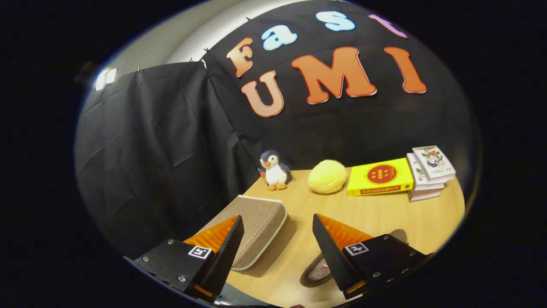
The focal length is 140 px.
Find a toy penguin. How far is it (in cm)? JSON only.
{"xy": [278, 171], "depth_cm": 71.7}
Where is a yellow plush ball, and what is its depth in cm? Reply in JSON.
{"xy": [327, 176], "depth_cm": 54.1}
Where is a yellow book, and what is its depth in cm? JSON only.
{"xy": [384, 176], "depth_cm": 44.3}
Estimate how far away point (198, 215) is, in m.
0.791
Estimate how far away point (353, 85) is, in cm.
52.3
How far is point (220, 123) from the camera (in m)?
1.047
